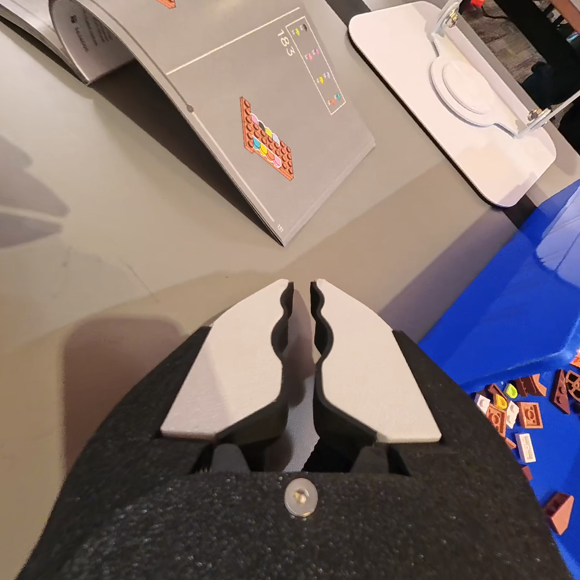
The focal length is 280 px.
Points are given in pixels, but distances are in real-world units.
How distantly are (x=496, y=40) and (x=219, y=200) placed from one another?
3.410 m

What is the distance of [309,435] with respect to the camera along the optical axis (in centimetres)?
14.2

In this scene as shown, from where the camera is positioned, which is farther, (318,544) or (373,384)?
(373,384)

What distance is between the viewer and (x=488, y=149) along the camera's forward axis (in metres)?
0.265

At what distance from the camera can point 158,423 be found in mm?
65

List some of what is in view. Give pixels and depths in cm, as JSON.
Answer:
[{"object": "open instruction booklet", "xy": [256, 110], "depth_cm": 16.4}, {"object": "blue bin", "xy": [546, 273], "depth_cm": 11.9}]

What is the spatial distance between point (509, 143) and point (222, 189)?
29.5 cm

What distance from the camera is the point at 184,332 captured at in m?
0.142

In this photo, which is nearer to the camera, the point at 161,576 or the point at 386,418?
the point at 161,576

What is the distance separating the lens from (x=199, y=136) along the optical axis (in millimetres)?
144

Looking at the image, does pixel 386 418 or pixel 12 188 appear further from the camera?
pixel 12 188

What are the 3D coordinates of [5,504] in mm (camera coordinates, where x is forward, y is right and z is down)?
(105, -104, 79)

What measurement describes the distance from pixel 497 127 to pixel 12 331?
15.92 inches

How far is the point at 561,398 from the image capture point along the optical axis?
0.186m

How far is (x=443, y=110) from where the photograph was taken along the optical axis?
0.263m

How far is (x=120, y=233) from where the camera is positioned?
0.149m

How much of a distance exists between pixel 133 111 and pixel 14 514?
200 mm

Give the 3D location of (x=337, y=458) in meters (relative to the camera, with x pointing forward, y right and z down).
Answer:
(0.141, 0.025, 0.087)
